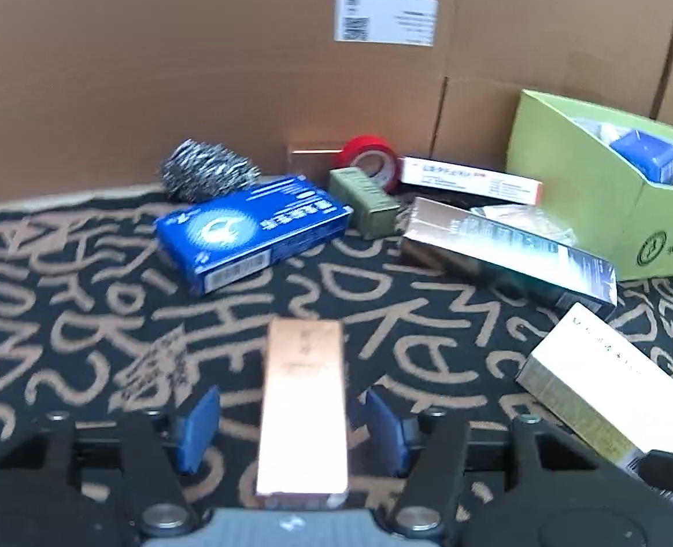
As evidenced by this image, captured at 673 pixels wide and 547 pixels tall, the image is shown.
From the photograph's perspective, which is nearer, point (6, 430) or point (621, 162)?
point (6, 430)

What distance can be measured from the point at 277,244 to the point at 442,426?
0.169 metres

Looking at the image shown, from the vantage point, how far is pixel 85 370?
175 millimetres

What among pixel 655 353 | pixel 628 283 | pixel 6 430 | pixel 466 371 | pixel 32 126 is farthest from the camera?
pixel 628 283

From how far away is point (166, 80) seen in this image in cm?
27.4

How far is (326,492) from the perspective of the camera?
0.395 ft

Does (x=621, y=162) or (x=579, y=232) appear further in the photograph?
(x=579, y=232)

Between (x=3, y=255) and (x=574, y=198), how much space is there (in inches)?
16.45

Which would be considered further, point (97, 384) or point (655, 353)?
point (655, 353)

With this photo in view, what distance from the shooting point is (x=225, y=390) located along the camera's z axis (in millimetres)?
181

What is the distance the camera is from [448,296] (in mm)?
250

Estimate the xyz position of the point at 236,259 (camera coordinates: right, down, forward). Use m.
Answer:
(-0.054, -0.008, 0.227)

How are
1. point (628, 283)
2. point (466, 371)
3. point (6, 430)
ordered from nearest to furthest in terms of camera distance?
point (6, 430) < point (466, 371) < point (628, 283)

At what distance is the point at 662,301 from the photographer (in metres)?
0.276

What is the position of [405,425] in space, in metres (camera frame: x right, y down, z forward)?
(0.018, 0.038, 0.104)

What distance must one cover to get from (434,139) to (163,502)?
1.219 feet

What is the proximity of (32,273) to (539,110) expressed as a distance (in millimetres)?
403

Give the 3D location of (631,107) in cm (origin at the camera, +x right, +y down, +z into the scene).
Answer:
(36.4, -20.3, 40.8)

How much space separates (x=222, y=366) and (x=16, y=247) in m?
0.181

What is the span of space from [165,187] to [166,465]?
0.894 ft

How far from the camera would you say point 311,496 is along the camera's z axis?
0.396ft

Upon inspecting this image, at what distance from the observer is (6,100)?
0.235 metres

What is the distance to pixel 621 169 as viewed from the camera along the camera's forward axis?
0.246 metres
